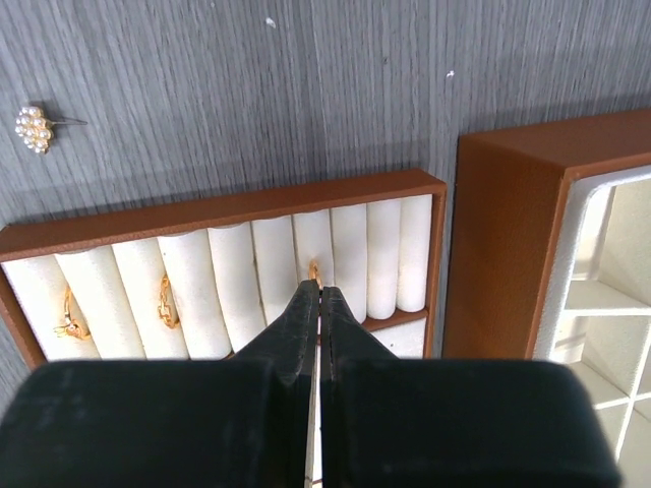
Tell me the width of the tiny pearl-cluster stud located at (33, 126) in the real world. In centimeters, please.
Looks like 1.3 cm.
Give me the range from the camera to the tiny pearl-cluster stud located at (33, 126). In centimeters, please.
Estimated at 11.6 cm.
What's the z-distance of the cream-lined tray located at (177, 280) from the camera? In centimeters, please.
Depth: 13.6 cm.
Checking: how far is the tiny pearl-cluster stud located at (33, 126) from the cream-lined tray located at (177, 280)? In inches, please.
About 2.5 in, straight-line.
